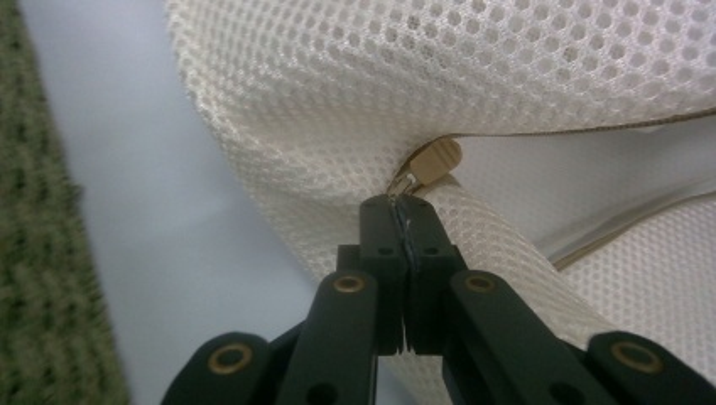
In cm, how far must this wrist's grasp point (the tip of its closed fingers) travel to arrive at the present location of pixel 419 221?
2.5

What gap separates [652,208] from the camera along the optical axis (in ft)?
0.570

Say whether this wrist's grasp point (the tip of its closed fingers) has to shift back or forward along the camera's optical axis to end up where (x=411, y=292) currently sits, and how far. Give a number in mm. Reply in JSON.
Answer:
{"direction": "back", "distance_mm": 36}

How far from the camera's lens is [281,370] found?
0.060m

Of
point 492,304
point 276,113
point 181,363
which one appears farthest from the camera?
point 181,363

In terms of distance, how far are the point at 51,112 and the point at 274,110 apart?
5.24 inches

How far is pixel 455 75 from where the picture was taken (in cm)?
10.1

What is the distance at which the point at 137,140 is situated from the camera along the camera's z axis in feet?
0.536

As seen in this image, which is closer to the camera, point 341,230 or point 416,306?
point 416,306

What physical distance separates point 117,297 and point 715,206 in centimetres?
26.8

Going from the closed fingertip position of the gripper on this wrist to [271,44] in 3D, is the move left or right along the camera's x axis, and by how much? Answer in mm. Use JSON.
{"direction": "left", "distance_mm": 31}

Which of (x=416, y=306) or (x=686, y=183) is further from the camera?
(x=686, y=183)

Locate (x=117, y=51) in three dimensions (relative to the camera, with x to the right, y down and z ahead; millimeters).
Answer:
(-118, -74, 177)

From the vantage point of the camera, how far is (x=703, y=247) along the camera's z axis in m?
0.168

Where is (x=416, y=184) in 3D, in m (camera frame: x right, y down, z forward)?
(0.017, -0.005, 0.106)

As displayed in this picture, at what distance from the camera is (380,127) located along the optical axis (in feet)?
0.317

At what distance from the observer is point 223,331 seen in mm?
141

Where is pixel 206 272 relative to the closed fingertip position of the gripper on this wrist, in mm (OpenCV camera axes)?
(-71, 21, 34)

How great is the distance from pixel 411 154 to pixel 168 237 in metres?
0.109

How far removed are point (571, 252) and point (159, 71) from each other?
0.689 feet

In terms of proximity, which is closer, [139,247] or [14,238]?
[14,238]

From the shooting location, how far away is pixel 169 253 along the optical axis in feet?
0.489

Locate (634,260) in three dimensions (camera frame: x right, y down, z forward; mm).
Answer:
(125, 26, 165)

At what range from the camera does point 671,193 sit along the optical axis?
17.5 centimetres

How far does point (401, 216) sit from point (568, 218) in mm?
113

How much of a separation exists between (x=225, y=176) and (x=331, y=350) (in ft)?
0.398

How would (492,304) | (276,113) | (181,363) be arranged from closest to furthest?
(492,304) → (276,113) → (181,363)
